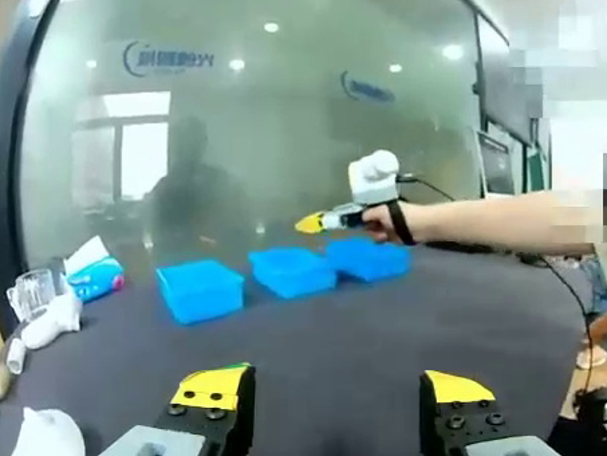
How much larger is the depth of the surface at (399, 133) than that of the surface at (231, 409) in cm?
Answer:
about 87.9 cm
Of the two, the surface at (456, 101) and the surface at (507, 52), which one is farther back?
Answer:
the surface at (456, 101)
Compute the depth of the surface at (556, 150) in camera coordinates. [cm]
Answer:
about 140.2 cm
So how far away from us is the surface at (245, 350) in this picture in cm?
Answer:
about 31.3 cm
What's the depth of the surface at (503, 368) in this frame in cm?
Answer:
about 22.4 cm
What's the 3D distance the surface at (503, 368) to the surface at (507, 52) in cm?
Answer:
about 111.0 cm
